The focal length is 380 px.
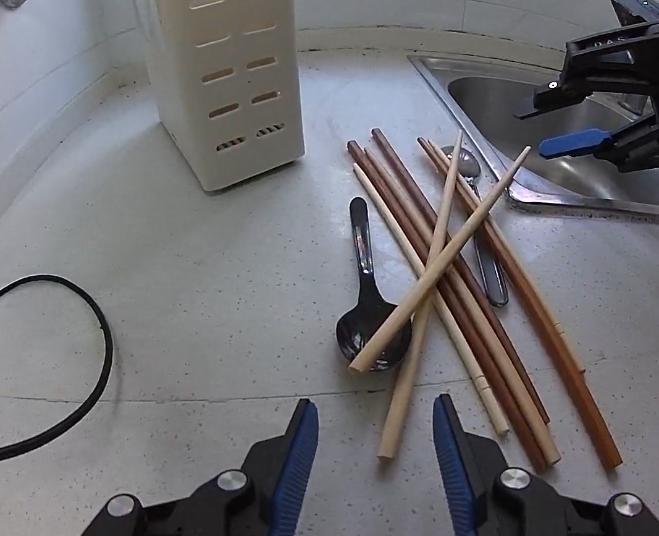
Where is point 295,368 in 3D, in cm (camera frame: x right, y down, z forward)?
(-1.5, 4.2, 15.8)

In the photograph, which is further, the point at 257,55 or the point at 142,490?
the point at 257,55

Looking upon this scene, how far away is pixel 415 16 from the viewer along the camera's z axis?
0.507 m

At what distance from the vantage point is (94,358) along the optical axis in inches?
6.56

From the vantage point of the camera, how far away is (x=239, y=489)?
0.229ft

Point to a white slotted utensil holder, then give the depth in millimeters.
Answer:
(226, 58), 191 millimeters

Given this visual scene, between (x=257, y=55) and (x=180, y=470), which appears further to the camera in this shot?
(x=257, y=55)

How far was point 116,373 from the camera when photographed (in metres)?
0.160

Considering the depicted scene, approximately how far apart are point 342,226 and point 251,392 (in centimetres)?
11.0

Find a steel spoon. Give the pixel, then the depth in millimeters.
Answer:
(491, 280), 181 millimeters

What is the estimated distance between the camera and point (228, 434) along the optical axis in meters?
0.138

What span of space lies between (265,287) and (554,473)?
0.159 meters

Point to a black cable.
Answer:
[84, 408]

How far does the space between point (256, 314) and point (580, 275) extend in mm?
182

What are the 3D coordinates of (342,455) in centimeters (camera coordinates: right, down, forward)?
(0.4, 7.0, 13.0)

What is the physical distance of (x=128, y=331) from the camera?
177 mm

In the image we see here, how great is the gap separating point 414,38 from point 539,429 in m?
0.597

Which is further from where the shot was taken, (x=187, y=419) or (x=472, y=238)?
(x=472, y=238)

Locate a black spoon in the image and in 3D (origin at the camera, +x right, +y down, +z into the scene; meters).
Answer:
(369, 305), at (0.017, 0.017, 0.166)

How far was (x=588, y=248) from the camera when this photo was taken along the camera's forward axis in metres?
0.202

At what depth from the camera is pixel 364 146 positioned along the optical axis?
288 mm
